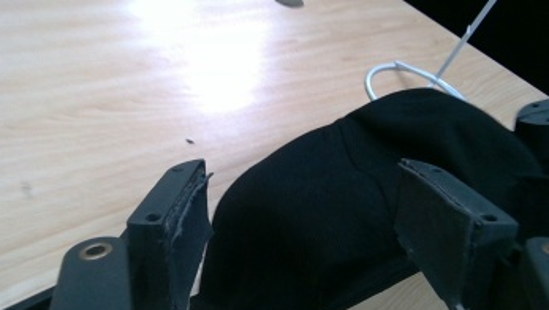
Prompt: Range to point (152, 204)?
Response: roughly 73 millimeters

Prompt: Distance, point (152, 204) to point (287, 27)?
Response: roughly 431 millimeters

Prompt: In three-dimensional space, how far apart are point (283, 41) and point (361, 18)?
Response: roughly 178 millimeters

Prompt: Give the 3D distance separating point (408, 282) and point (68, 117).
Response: roughly 287 millimeters

